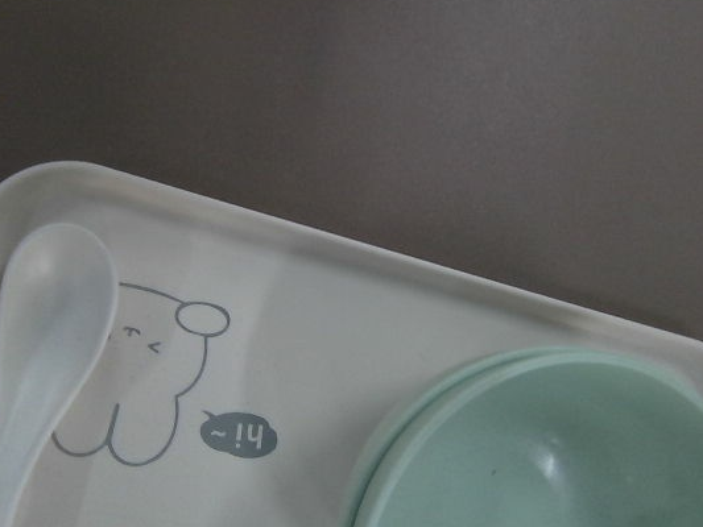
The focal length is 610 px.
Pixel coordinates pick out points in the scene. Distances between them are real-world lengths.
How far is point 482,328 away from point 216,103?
133 mm

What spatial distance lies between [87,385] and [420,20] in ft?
0.605

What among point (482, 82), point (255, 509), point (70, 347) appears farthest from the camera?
point (482, 82)

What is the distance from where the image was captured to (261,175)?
22.8 cm

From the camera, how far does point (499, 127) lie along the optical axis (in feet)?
0.818

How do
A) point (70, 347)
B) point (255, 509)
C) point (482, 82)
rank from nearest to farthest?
point (70, 347)
point (255, 509)
point (482, 82)

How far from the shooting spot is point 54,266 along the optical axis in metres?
0.194

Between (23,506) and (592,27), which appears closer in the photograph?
(23,506)

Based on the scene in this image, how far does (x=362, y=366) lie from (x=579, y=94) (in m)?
0.144

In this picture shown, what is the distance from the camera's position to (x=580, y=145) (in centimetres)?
25.7

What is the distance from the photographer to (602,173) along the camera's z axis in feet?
0.851

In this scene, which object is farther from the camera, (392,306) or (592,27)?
(592,27)

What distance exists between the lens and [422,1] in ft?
0.795

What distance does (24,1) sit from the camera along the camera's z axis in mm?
210

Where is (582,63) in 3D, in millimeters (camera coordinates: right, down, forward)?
(95, -82, 258)

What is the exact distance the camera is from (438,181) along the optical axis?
0.799 feet

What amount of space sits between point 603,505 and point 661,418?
4.0 cm

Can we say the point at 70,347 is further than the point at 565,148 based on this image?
No

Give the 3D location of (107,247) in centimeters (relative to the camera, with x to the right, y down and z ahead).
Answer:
(-8.6, -0.6, 21.4)

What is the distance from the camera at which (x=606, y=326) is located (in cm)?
25.5

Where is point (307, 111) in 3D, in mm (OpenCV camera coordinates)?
(-16, -57, 232)

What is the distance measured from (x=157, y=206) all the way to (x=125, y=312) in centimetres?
3.9

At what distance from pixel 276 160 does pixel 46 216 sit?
82 mm
